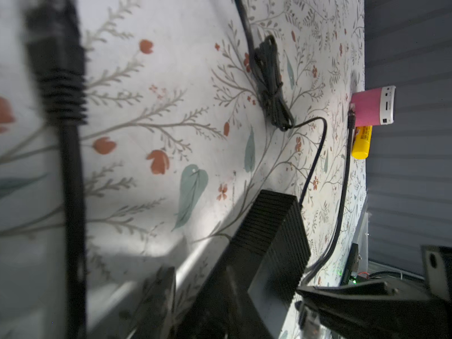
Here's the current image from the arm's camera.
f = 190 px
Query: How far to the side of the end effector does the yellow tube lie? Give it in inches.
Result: 13.0 inches to the right
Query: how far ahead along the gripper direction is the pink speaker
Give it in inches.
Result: About 11.1 inches
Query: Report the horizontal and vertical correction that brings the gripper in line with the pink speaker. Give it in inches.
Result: 12.2 inches to the right and 1.5 inches up
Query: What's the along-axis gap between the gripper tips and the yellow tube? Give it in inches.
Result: About 11.9 inches
